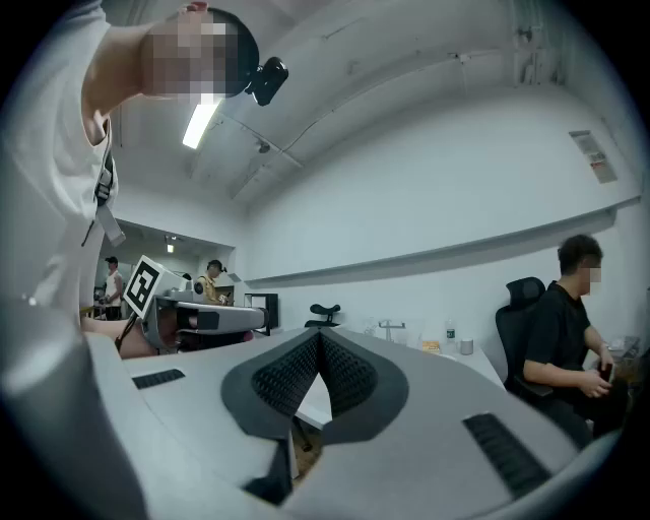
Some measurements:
farther item, the spot at pixel [247, 295] vs the spot at pixel [414, 256] = the spot at pixel [247, 295]
depth at the spot at pixel [237, 178] = 2510 mm
which nearer the spot at pixel [444, 269] or the spot at pixel [334, 380] = the spot at pixel [334, 380]
